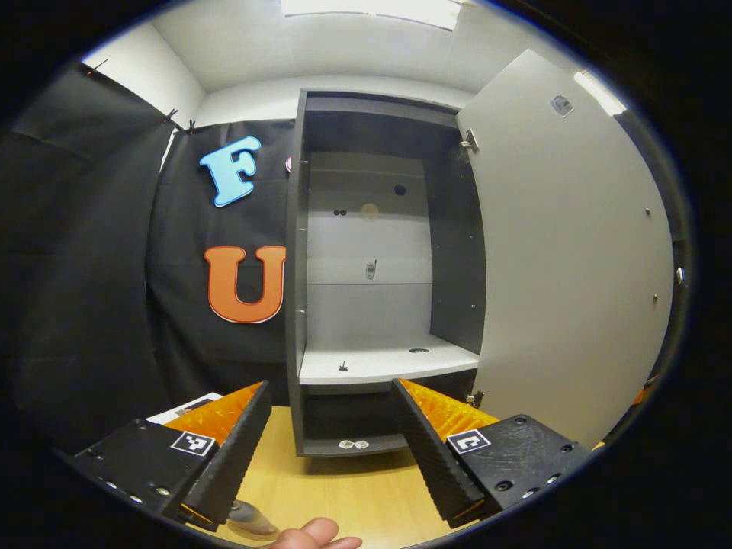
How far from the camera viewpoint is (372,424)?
457 millimetres

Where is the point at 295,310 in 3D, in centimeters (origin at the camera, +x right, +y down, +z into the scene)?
(-10.0, 5.9, 33.5)

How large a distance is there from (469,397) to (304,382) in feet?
1.053

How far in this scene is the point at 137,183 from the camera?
0.532 metres

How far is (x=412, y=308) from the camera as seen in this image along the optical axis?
65.9cm

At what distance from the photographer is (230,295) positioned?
73.0cm

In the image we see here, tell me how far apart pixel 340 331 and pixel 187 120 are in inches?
50.19

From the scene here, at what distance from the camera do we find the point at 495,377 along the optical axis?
352 mm

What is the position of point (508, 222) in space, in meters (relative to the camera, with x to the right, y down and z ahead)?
(0.245, -0.099, 0.356)

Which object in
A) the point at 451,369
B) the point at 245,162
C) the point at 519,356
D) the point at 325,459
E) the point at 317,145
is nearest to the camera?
the point at 519,356

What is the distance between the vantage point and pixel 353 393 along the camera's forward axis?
0.610m

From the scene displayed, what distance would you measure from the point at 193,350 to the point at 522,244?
0.995m

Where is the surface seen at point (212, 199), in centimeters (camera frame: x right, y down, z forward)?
(-56.6, -32.8, 74.3)

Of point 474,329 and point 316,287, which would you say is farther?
point 316,287

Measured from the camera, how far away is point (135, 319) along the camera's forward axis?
1.783ft

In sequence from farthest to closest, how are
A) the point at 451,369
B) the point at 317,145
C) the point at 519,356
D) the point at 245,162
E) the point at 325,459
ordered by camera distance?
1. the point at 245,162
2. the point at 317,145
3. the point at 325,459
4. the point at 451,369
5. the point at 519,356

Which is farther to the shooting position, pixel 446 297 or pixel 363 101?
pixel 446 297

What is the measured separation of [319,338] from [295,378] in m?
0.273

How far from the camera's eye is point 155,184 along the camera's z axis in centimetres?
61.4

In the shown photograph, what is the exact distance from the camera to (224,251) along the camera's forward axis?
2.431 ft

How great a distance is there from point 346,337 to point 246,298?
38.2 centimetres

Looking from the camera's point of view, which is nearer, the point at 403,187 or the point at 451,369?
the point at 451,369

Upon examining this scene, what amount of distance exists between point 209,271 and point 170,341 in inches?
13.81
